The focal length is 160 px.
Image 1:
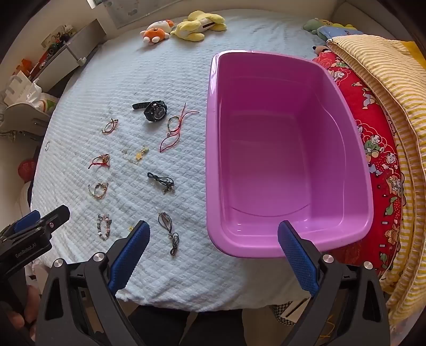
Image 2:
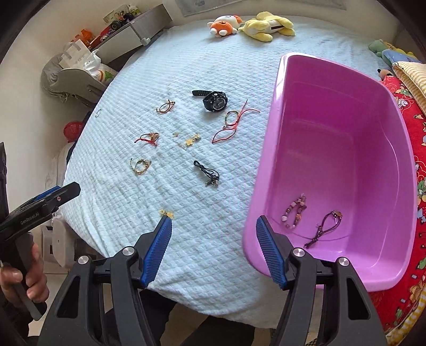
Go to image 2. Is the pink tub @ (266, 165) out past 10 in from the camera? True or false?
false
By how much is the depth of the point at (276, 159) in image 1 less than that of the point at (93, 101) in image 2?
21.2 in
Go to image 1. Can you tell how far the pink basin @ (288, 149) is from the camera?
14.9 in
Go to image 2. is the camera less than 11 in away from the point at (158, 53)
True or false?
false
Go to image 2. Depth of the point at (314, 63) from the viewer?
7.8 in
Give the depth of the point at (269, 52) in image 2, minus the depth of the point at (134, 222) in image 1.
3.5 in
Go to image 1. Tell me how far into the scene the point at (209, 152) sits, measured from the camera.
7.7 in
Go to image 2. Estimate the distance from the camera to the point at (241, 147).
14.8 in
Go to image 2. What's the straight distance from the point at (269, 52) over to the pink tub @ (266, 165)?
23.0 in
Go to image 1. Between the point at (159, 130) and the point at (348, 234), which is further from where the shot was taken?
the point at (159, 130)
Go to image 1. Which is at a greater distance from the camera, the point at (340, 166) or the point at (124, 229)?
the point at (124, 229)
